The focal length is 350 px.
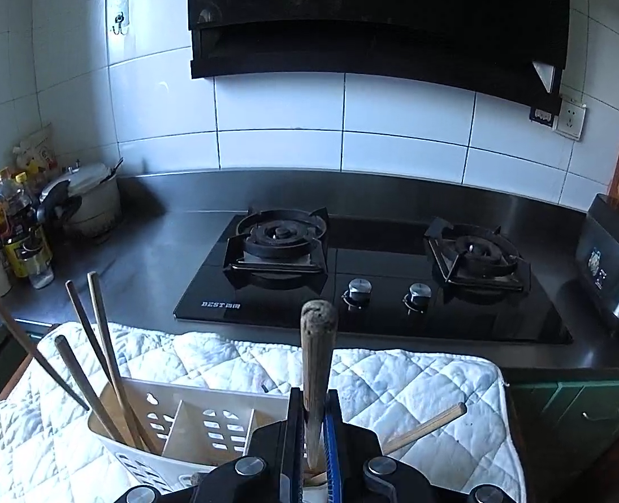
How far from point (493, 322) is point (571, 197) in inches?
23.91

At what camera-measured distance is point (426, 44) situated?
66.1cm

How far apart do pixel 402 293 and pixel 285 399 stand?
1.431ft

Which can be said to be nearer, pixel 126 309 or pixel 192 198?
pixel 126 309

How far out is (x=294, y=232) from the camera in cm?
73.5

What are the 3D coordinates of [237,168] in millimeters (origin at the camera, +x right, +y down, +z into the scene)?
(-193, -229, 921)

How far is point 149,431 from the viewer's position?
10.43 inches

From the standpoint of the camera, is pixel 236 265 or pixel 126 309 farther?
pixel 236 265

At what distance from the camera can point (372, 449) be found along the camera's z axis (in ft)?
0.278

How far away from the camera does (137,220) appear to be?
0.930 m

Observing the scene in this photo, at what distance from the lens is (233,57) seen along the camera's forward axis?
721mm

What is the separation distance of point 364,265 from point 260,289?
22.1cm

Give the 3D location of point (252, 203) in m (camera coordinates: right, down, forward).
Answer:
(-0.155, -0.132, 0.944)

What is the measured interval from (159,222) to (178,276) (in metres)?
0.309

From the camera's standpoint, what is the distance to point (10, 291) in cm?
64.1

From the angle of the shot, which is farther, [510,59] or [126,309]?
[510,59]

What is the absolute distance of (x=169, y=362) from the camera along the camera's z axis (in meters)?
0.444

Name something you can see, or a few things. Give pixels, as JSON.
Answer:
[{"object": "black gas hob", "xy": [367, 278]}, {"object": "worn wooden utensil handle", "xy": [317, 358]}]
